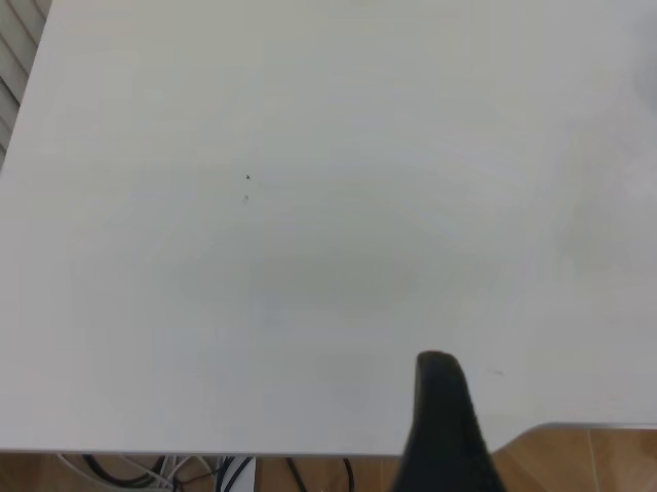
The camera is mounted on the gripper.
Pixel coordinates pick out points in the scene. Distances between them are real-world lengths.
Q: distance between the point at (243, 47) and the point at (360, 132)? About 15.2 centimetres.
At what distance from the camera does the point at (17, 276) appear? About 52.0 centimetres.
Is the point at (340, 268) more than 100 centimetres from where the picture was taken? No.
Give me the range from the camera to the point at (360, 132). About 57.6 centimetres.
